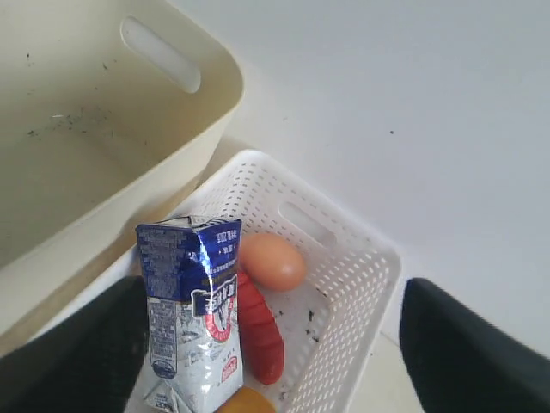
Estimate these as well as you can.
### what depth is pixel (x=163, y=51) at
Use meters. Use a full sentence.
The camera sees pixel (x=163, y=51) at a depth of 0.316 meters.

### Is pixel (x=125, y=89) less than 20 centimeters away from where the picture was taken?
No

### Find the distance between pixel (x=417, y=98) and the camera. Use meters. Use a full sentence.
Pixel (x=417, y=98) appears at a camera distance of 0.242 meters.

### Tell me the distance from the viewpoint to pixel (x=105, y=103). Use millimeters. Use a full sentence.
From where the picture was taken, pixel (x=105, y=103) is about 371 millimeters away.

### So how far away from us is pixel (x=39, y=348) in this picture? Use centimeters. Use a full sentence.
Relative to the camera, pixel (x=39, y=348) sits at a depth of 7.9 centimeters.

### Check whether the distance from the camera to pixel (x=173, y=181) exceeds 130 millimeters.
Yes

